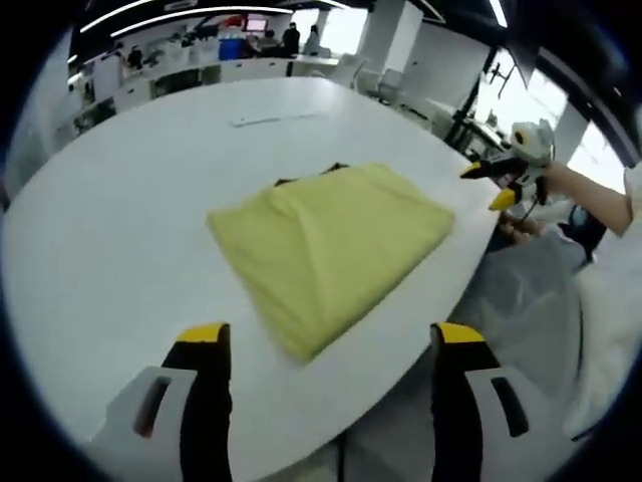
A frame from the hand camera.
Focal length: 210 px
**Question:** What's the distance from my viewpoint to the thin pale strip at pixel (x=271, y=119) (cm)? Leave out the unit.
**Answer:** 48.8

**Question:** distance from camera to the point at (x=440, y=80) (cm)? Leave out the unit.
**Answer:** 316.7

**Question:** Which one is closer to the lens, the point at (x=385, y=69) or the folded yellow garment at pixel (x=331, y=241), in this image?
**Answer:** folded yellow garment at pixel (x=331, y=241)

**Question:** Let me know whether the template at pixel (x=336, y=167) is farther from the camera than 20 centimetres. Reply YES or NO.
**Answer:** YES.

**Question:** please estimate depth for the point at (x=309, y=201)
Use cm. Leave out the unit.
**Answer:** 30.4

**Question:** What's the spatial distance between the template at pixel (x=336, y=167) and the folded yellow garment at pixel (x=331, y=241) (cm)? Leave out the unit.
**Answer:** 17.7

